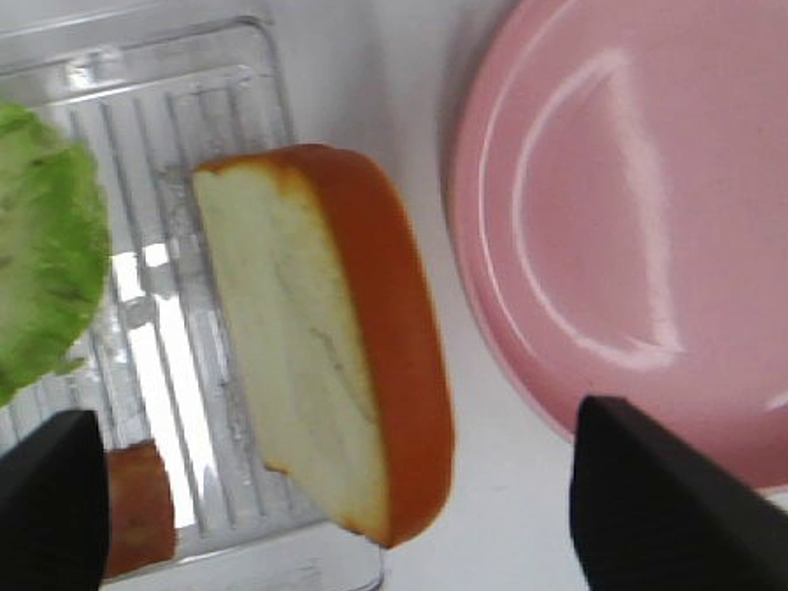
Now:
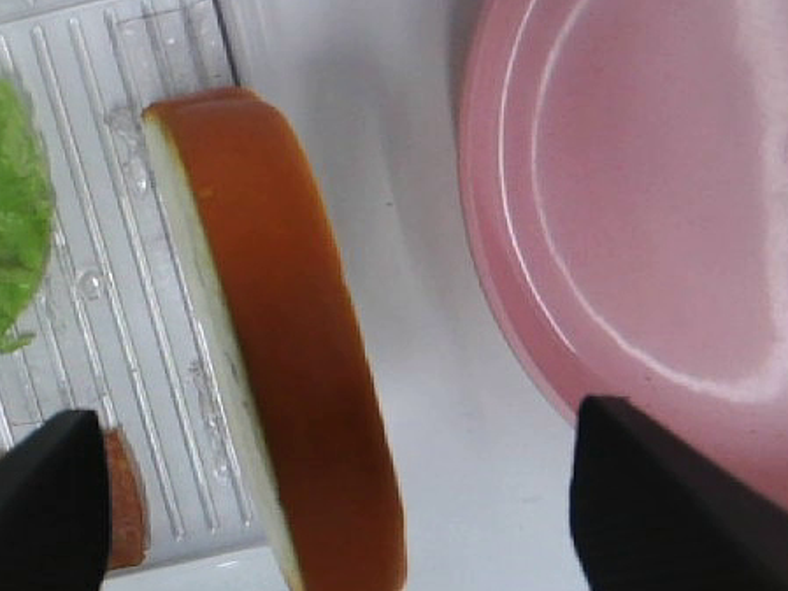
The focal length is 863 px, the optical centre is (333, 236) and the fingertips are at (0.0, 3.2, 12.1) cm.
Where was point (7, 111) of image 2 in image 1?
[80, 168]
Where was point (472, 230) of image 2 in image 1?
[462, 260]
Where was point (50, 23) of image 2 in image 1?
[115, 98]
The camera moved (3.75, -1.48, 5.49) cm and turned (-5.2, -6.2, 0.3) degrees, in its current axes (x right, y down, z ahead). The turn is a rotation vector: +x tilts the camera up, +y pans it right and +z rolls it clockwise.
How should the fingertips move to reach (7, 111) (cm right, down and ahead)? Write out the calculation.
Match in image 1: (80, 168)
Lens distortion: small
Corrected for the turn = (80, 168) rotated by (5.2, 6.2, -0.3) degrees = (176, 92)
Parallax in x = 176 - 7 = 169 px
Pixels from centre = 176 - 333 = -157 px
Depth = (focal length · move right - pixels from centre · move ahead) / parallax = (863 · 3.75 - (-157) · 5.49) / 169 = (3236.25 - (-861.93)) / 169 = 4098.18 / 169 = 24.2 cm
Right of the camera = (x - centre x) · depth / focal length = (7 - 333) · 24.2 / 863 = -9.1 cm
Down from the camera = (y - centre y) · depth / focal length = (111 - 236) · 24.2 / 863 = -3.5 cm
From the fingertips = (right, down, depth) - fingertips = (-9.1, -3.5, 24.2) - (0.0, 3.2, 12.1) = (-9.1, -6.7, 12.1) cm
Is that point where the fingertips would close? no
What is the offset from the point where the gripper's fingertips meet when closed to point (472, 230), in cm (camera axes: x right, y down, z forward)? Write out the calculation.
Match in image 1: (462, 260)
Lens distortion: small
Corrected for the turn = (462, 260) rotated by (5.2, 6.2, -0.3) degrees = (560, 180)
Parallax in x = 560 - 472 = 88 px
Pixels from centre = 560 - 333 = 227 px
Depth = (focal length · move right - pixels from centre · move ahead) / parallax = (863 · 3.75 - 227 · 5.49) / 88 = (3236.25 - 1246.23) / 88 = 1990.02 / 88 = 22.6 cm
Right of the camera = (x - centre x) · depth / focal length = (472 - 333) · 22.6 / 863 = 3.6 cm
Down from the camera = (y - centre y) · depth / focal length = (230 - 236) · 22.6 / 863 = -0.2 cm
From the fingertips = (right, down, depth) - fingertips = (3.6, -0.2, 22.6) - (0.0, 3.2, 12.1) = (3.6, -3.4, 10.5) cm
Is that point where the fingertips would close? no
